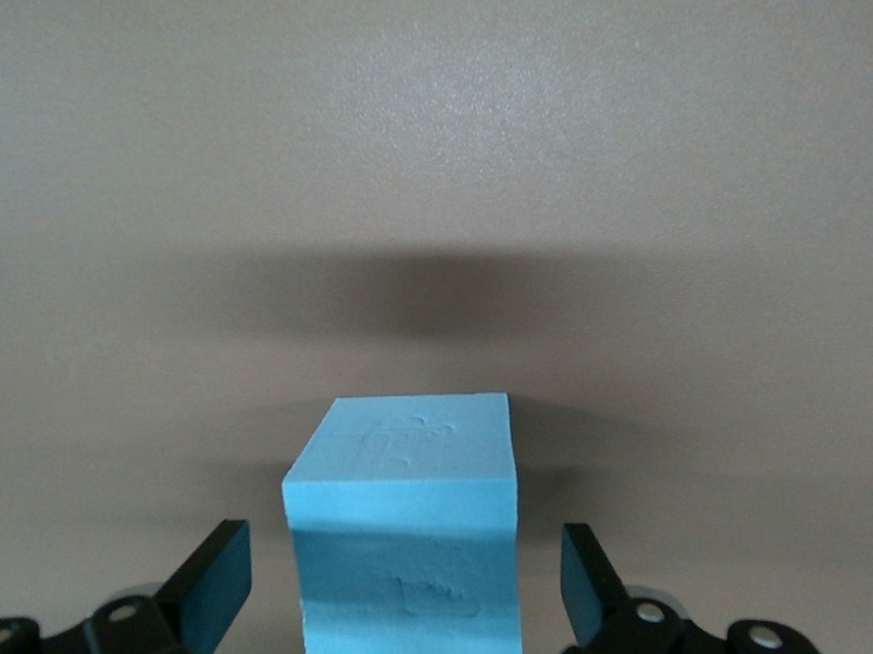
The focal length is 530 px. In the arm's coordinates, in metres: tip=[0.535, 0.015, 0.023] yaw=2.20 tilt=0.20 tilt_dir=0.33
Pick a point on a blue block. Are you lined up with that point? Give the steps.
Blue block: pixel (405, 525)
Where the gripper would land: (407, 532)
Gap right in the image ≈ 0.004 m
Gap up in the image ≈ 0.023 m
Image right, in the arm's axes = (cos(yaw), sin(yaw)) = (cos(2.20), sin(2.20)) = (-0.589, 0.808)
Image up, in the arm's axes = (-sin(yaw), cos(yaw)) = (-0.808, -0.589)
Move = gap right × image right + gap up × image up = 0.004 × (-0.589, 0.808) + 0.023 × (-0.808, -0.589) = (-0.021, -0.010) m
Goal = tip + move = (0.535, 0.015) + (-0.021, -0.010) = (0.514, 0.005) m
Length of the move = √((-0.021)² + (-0.010)²) = 0.023 m
Lined up (within 0.02 m)? 0.023 ≥ 0.02, so no
